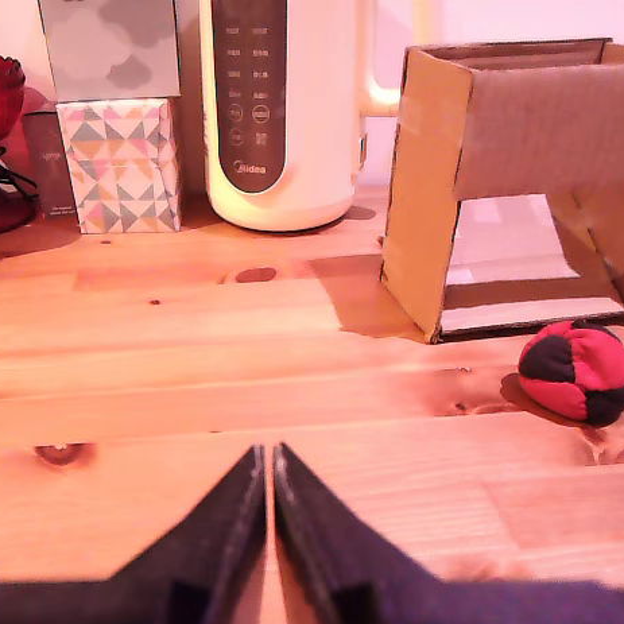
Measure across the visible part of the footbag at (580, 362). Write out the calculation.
Actual size ≈ 5.4 cm
Endpoints: (567, 418), (590, 325)
Size in pixels = √((590 - 567)² + (418 - 325)²) = 96 px
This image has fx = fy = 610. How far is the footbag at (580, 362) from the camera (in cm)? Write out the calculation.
Distance from the camera = focal length × actual size / size in pixels = 610 × 5.4 / 96 = 34.3 cm
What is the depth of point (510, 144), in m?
0.36
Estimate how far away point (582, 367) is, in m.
0.34
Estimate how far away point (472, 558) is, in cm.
26.8
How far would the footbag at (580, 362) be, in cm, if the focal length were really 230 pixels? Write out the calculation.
Distance from the camera = focal length × actual size / size in pixels = 230 × 5.4 / 96 = 12.9 cm
